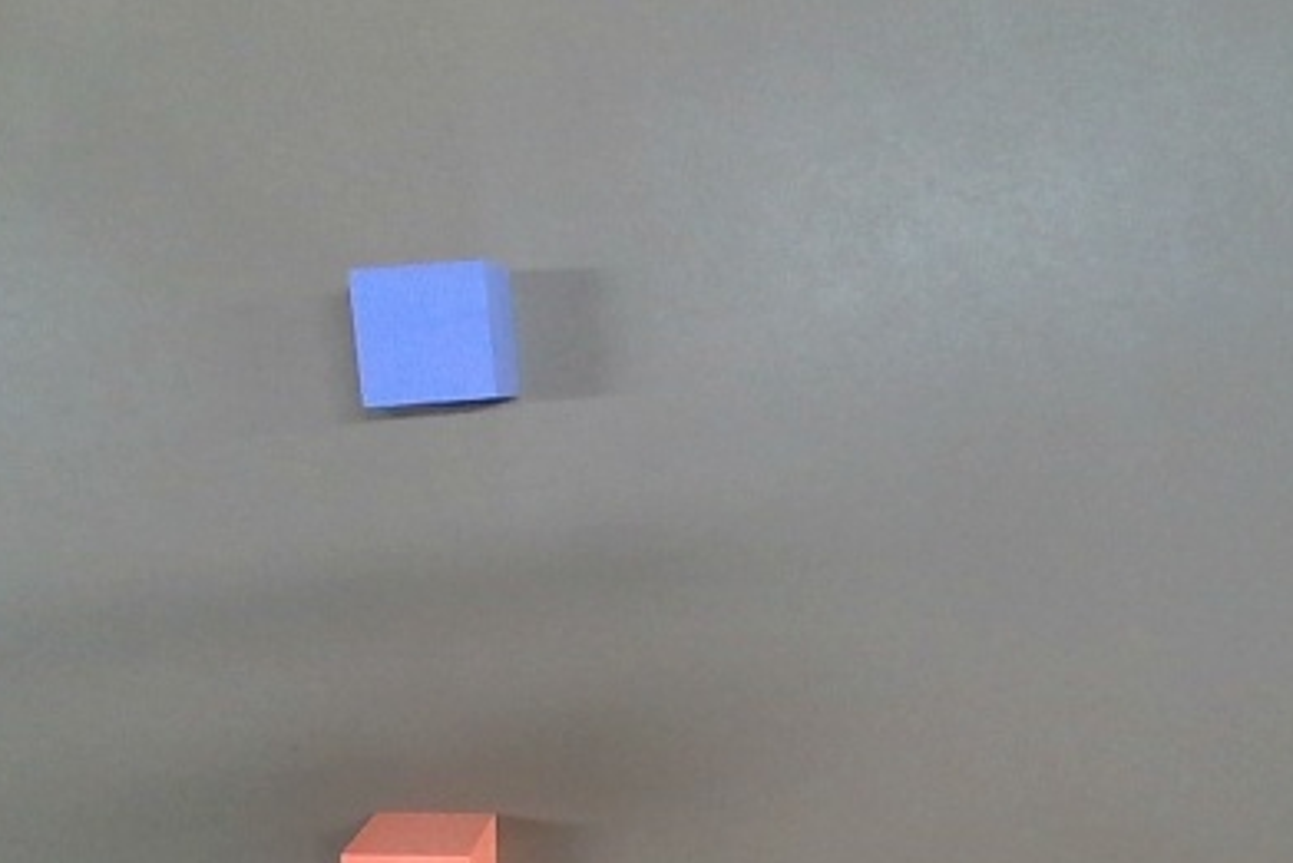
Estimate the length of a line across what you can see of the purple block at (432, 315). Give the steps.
True size ≈ 6.2 cm
Endpoints: (428, 262), (439, 407)
Apparent size = √((439 − 428)² + (407 − 262)²) = 145 px
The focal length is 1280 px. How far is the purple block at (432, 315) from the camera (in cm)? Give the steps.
Distance from the camera = focal length × true size / apparent size = 1280 × 6.2 / 145 = 54.7 cm
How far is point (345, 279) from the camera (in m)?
0.611
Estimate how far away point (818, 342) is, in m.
0.606
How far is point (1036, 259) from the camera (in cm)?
59.6
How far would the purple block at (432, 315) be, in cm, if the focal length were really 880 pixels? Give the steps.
Distance from the camera = focal length × true size / apparent size = 880 × 6.2 / 145 = 37.6 cm
